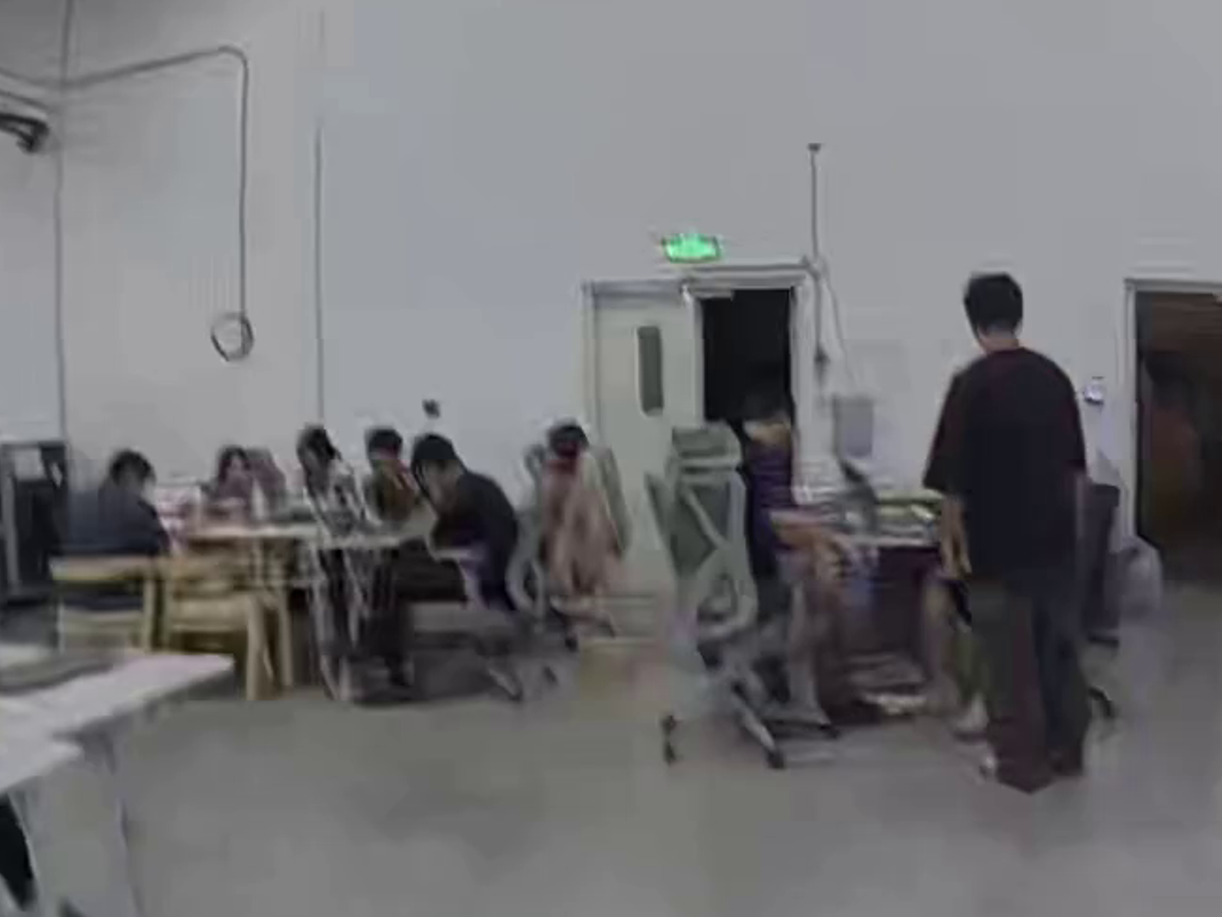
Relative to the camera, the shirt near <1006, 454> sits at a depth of 327.9 centimetres.
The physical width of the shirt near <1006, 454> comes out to 50.8 centimetres.
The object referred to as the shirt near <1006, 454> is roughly 71.7 centimetres long.
